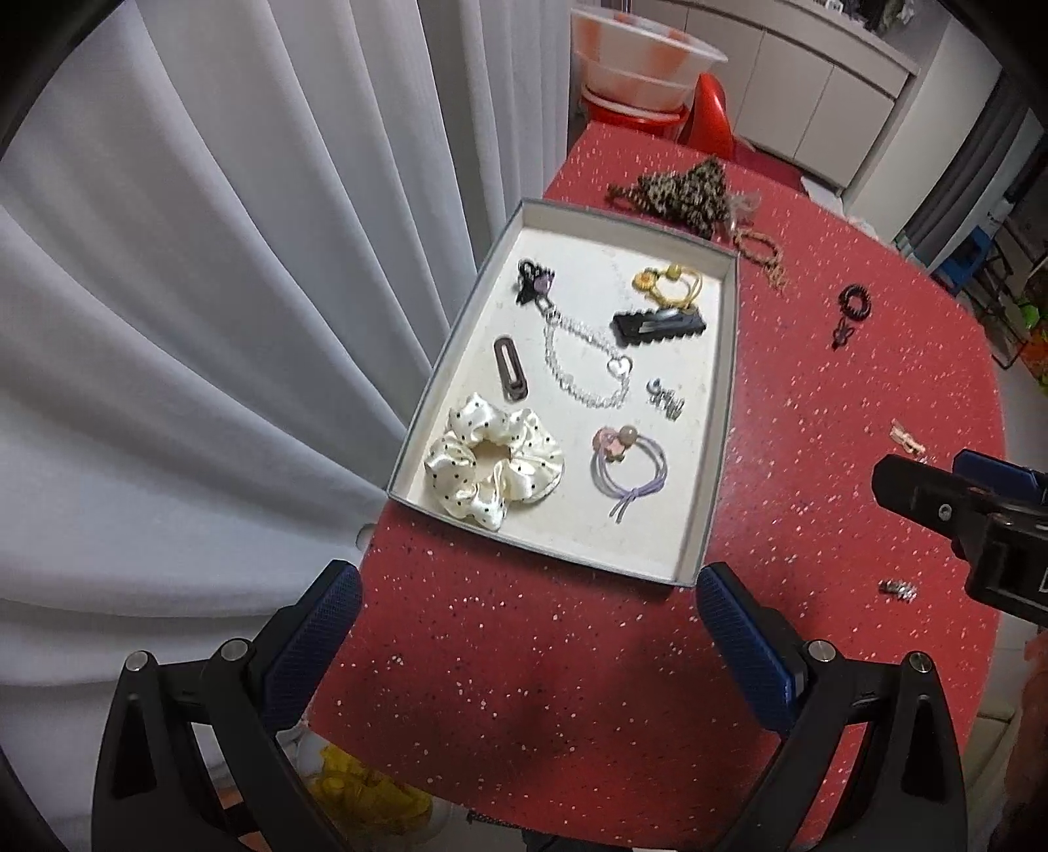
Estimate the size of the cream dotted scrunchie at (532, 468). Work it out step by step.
True span ≈ 7.4 cm
Edges: (451, 411), (520, 501)
Apparent span = √((520 − 451)² + (501 − 411)²) = 113 px
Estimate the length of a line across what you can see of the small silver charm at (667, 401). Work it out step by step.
True span ≈ 3.4 cm
Edges: (647, 383), (680, 413)
Apparent span = √((680 − 647)² + (413 − 383)²) = 45 px
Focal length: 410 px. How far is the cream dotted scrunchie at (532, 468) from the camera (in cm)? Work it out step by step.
Distance from the camera = focal length × true span / apparent span = 410 × 7.4 / 113 = 26.8 cm
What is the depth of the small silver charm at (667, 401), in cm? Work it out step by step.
Distance from the camera = focal length × true span / apparent span = 410 × 3.4 / 45 = 31.0 cm
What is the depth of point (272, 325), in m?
0.308
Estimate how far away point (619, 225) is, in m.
0.326
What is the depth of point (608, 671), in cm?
24.9
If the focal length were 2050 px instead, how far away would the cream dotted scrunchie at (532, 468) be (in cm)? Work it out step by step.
Distance from the camera = focal length × true span / apparent span = 2050 × 7.4 / 113 = 134.2 cm
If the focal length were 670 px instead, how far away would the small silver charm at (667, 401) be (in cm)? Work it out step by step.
Distance from the camera = focal length × true span / apparent span = 670 × 3.4 / 45 = 50.6 cm
